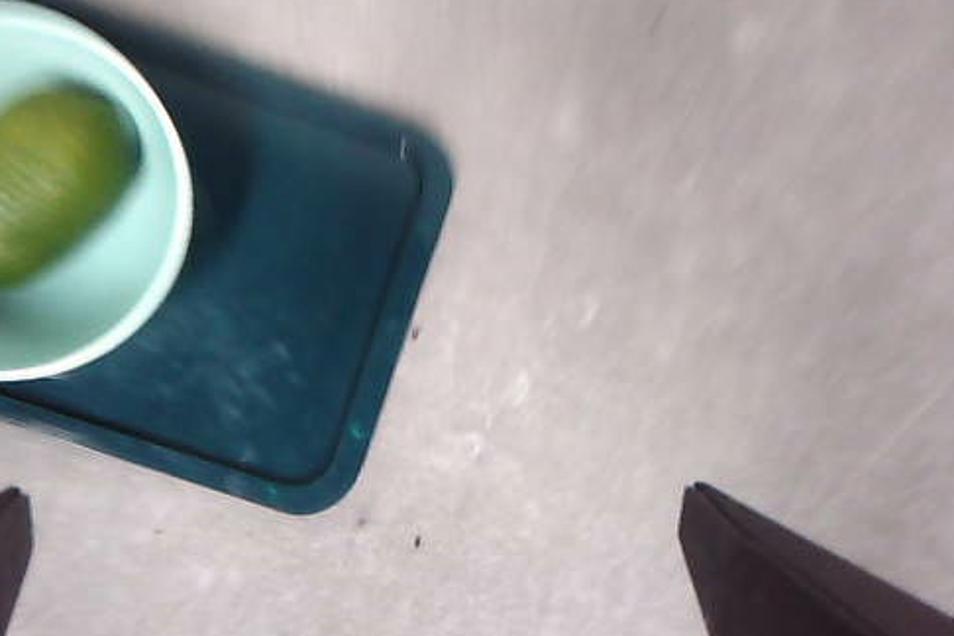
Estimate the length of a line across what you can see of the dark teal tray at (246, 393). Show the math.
True size ≈ 16.2 cm
Opposite edges: (2, 417), (133, 22)
Size in pixels = sqrt((133 - 2)^2 + (417 - 22)^2) = 416 px
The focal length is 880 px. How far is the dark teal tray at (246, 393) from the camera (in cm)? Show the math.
Depth = focal length * true size / size in pixels = 880 * 16.2 / 416 = 34.3 cm
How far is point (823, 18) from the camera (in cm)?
38.9
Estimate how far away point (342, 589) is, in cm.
35.3
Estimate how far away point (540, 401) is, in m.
0.366
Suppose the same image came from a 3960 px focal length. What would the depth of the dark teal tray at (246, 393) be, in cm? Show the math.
Depth = focal length * true size / size in pixels = 3960 * 16.2 / 416 = 154.2 cm
